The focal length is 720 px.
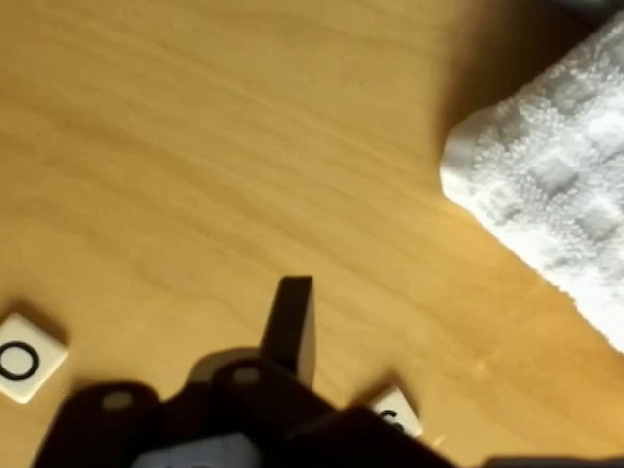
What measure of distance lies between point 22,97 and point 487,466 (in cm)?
16.0

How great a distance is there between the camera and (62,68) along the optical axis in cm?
20.2

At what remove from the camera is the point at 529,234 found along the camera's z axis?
20.9 cm

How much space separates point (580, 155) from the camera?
0.20 meters

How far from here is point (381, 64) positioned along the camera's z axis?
222 millimetres

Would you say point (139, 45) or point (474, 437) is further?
point (474, 437)

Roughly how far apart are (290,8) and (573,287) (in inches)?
4.65

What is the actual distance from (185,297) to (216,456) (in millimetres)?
106

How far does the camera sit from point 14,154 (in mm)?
203

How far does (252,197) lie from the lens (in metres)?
0.22

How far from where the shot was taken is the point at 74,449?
0.10 m

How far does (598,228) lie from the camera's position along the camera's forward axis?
8.09 inches

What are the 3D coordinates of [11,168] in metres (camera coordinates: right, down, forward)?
(-0.081, -0.018, 0.203)

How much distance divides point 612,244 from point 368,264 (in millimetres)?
75

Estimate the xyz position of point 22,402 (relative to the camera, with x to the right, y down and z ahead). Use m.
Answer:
(-0.080, 0.047, 0.212)

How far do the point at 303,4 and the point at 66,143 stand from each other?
7.8cm

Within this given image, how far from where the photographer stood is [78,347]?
214mm

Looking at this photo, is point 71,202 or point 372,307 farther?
point 372,307

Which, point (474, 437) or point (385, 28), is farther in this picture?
point (474, 437)

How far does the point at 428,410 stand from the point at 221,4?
144 millimetres

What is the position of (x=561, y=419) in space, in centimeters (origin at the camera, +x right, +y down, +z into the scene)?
(8.8, 6.6, 25.0)
